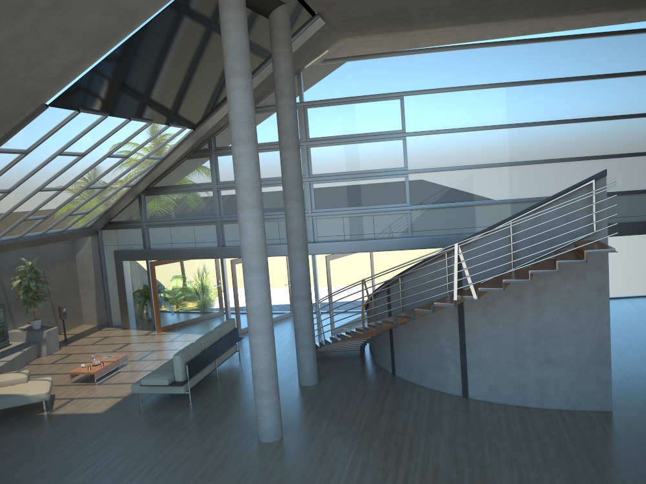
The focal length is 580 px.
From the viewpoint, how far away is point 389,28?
1303 centimetres

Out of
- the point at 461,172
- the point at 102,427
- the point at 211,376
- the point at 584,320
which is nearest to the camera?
the point at 584,320

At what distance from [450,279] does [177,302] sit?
920 centimetres

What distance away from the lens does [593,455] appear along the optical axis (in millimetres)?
7423

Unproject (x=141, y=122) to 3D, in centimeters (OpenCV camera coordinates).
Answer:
(-359, -235, 1137)

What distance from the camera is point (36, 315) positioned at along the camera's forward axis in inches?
576

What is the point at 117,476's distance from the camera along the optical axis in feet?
25.8

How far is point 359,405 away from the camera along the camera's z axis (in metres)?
9.66

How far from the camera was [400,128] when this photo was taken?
13877 millimetres

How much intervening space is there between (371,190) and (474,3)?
15.7ft

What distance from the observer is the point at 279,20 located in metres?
10.1

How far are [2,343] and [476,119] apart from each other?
1259cm

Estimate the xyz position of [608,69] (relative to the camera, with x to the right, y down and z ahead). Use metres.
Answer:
(6.66, -4.03, 13.40)

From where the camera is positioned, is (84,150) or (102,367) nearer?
(84,150)

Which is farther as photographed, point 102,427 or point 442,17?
point 442,17

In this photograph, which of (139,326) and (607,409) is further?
(139,326)

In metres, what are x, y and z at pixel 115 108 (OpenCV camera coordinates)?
(-3.65, -2.34, 10.12)

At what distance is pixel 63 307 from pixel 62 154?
6336 mm

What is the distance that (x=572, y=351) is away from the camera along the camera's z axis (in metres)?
8.71

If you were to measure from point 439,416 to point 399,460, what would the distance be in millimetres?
1527

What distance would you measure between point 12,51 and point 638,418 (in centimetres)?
984

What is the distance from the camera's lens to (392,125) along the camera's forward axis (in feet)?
45.6

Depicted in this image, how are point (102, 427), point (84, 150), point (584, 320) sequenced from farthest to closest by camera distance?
point (84, 150) → point (102, 427) → point (584, 320)
